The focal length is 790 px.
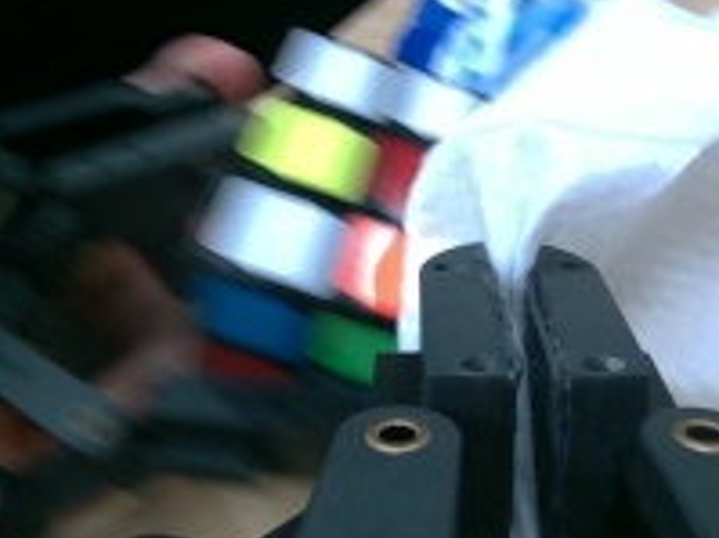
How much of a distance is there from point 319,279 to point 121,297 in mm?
81

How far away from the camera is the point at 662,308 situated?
0.149 meters

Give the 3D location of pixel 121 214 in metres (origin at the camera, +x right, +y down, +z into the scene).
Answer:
(-0.055, -0.013, 0.189)

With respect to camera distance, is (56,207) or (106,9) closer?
(56,207)

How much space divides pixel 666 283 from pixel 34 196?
0.137m

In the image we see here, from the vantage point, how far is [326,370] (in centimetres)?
15.4

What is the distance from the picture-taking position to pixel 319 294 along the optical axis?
14.8cm

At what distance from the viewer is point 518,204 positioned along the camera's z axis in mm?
112

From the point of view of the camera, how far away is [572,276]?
0.313 feet

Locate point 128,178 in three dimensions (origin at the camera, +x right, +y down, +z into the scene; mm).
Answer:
(-52, -20, 183)

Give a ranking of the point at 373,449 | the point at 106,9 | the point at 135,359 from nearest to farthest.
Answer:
the point at 373,449 < the point at 135,359 < the point at 106,9

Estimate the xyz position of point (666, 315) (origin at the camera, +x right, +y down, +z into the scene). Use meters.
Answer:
(0.061, 0.009, 0.150)

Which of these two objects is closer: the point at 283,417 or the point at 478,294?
the point at 478,294

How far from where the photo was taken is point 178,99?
196 mm

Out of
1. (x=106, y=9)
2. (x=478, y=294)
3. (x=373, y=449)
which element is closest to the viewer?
(x=373, y=449)

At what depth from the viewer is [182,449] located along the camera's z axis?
0.487ft

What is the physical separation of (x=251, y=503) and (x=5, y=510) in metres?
0.132

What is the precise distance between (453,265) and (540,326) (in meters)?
0.018

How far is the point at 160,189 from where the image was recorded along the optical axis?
0.187 m

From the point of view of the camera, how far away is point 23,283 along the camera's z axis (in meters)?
0.174

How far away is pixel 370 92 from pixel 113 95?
0.073 meters

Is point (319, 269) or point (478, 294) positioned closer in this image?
point (478, 294)
